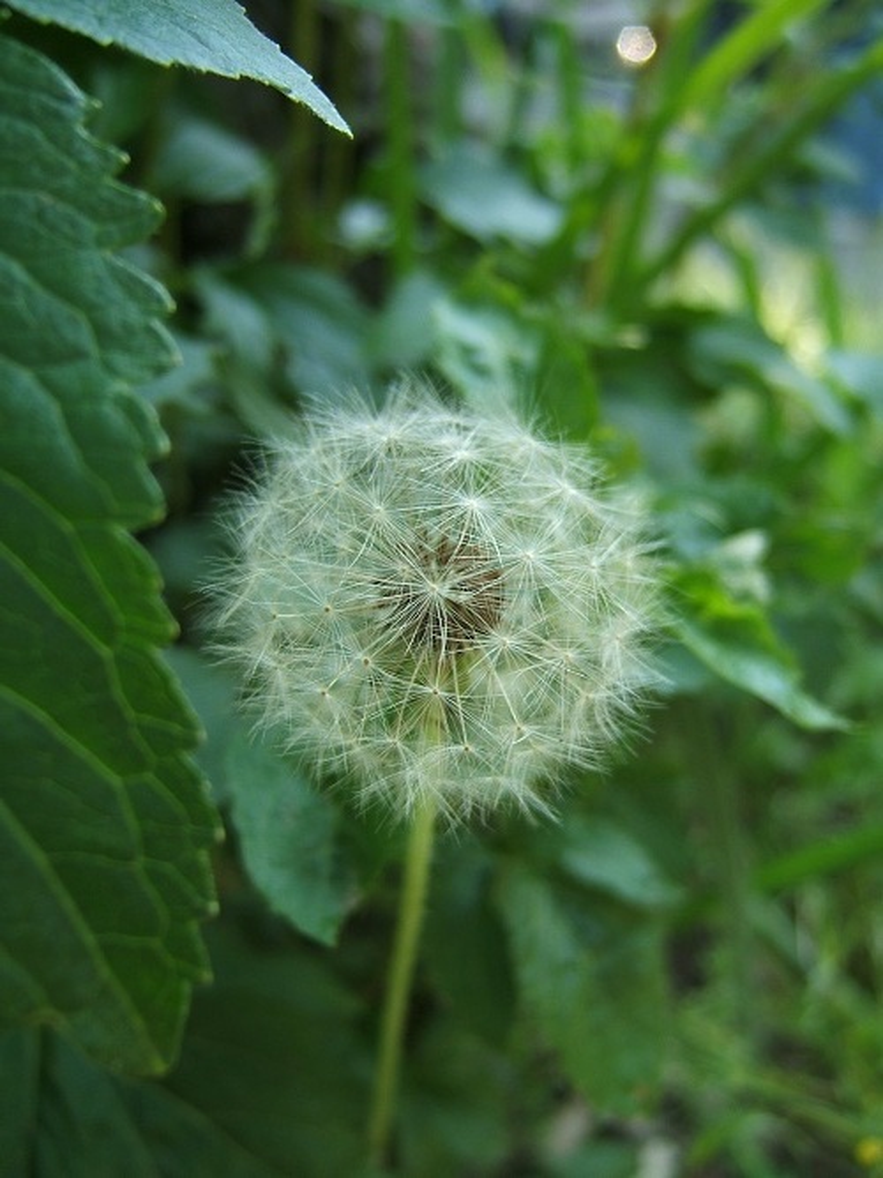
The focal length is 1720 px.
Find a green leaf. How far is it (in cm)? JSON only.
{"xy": [588, 988], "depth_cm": 22.5}
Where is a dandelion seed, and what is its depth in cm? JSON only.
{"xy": [438, 604], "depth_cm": 18.0}
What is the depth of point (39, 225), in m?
0.172
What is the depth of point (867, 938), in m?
0.328
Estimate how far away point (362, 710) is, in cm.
18.2
